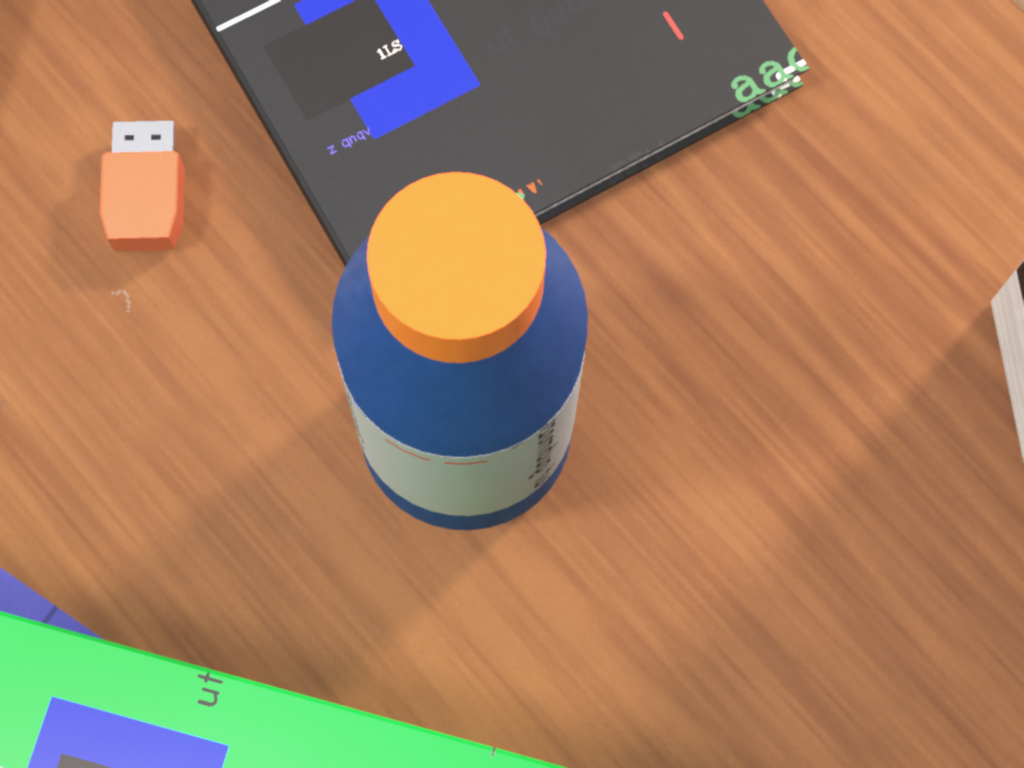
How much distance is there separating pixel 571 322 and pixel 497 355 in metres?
0.020

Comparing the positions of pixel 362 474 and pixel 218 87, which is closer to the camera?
pixel 362 474

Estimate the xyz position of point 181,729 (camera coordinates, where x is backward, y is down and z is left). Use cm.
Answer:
(-33.2, 6.3, 6.1)

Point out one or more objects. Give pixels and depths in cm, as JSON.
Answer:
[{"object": "plug", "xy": [142, 187], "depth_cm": 41.3}]

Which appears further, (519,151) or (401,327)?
(519,151)

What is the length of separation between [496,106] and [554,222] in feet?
0.099

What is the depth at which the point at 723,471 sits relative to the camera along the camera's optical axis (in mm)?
406

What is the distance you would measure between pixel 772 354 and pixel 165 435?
0.455 feet

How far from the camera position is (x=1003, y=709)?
0.391m

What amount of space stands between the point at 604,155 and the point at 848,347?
71 mm

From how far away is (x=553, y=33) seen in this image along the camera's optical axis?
427 millimetres

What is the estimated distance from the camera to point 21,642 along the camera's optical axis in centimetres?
33.7

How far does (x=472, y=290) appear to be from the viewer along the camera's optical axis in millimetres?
303

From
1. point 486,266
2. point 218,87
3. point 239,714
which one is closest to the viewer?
point 486,266

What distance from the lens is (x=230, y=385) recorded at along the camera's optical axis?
411mm

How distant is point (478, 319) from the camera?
30.2 centimetres

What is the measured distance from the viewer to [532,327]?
1.044ft

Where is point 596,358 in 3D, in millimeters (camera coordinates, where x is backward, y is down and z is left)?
(-413, -6, -19)
